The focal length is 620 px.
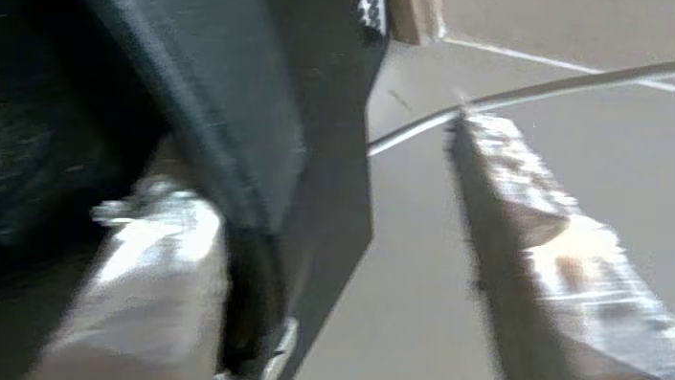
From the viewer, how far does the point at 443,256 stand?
47.6 cm

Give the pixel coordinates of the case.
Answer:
(241,60)

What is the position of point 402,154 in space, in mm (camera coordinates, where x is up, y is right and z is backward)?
(30, 53, -518)

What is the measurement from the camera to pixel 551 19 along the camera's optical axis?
1.660 feet

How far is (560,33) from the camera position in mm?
516

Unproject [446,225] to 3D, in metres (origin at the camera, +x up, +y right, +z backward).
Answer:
(-0.027, 0.083, -0.484)

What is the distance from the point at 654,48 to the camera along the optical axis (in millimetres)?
489

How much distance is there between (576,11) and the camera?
489 mm

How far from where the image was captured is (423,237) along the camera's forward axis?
484 mm

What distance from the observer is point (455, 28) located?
0.565 meters

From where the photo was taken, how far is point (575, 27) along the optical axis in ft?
1.656
